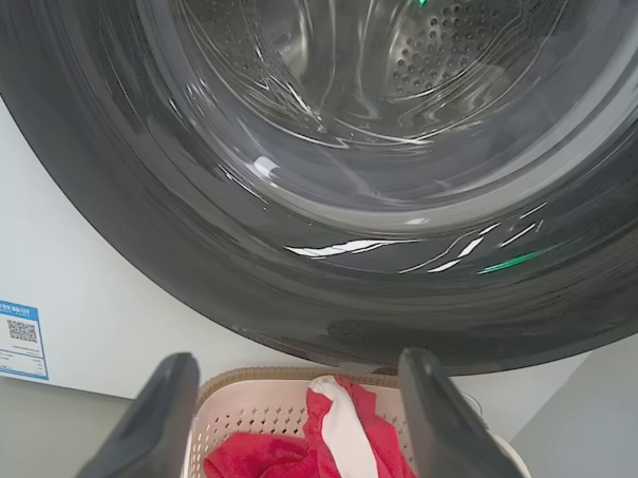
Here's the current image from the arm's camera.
Which is further off, point (554, 91) or point (13, 434)? Tell me briefly.
Point (13, 434), I'd say.
I want to know how far point (42, 342) is from the camera. Tell me briefly.
Roughly 50.3 cm.
Which one is more in the foreground, point (444, 159) or point (587, 446)? Tell me briefly.
Point (444, 159) is nearer.
Find the depth of point (293, 419). Tell me briefly.
Estimated at 51.1 cm.
how far point (42, 342) from point (293, 419)
Tell me briefly.
I'd say 27.0 cm.
Say the depth of point (586, 173). Tell me briefly.
Approximately 35.1 cm.
Using depth, how far is point (13, 434) from point (444, 159)? Tell me briefly.
About 51.0 cm apart.
